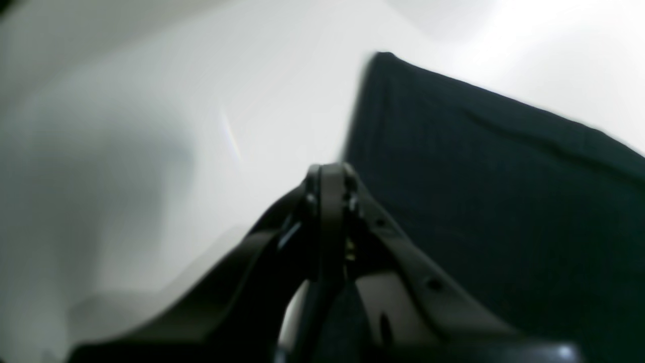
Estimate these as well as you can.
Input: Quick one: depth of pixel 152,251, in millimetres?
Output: about 210 mm
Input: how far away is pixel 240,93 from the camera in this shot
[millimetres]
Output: about 255 mm
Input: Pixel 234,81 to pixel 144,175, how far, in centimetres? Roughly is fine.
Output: about 11 cm
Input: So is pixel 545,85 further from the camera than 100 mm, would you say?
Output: yes
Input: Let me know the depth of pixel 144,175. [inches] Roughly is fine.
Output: about 9 in
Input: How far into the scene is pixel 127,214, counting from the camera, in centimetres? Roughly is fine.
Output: about 22 cm
